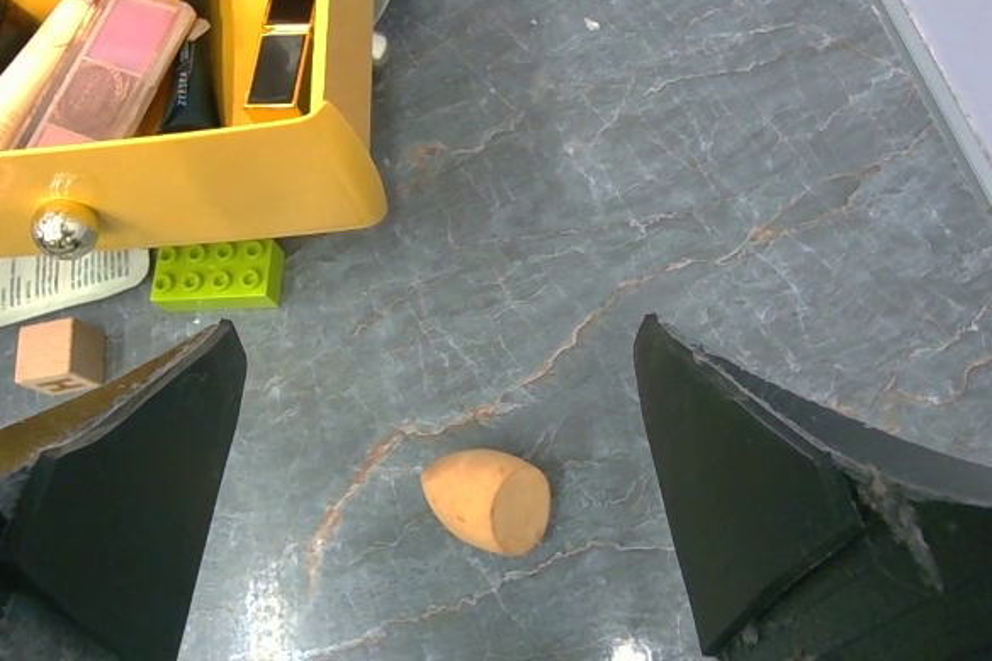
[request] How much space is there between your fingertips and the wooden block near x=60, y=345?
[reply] Roughly 11.3 in.
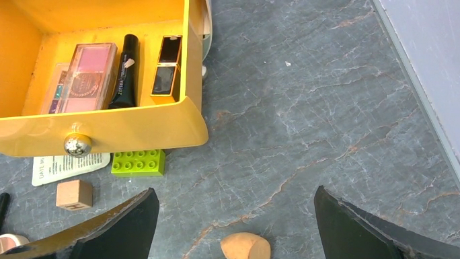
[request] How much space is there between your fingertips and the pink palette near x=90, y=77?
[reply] Roughly 9.5 in.
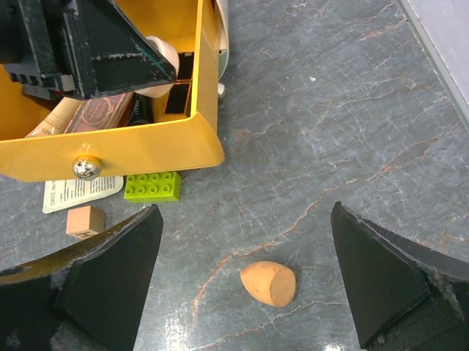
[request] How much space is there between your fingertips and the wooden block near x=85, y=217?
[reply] Roughly 11.3 in.
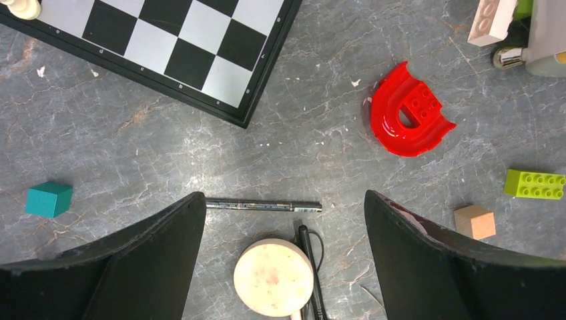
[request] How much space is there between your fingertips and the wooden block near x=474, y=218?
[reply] Roughly 11.4 in.
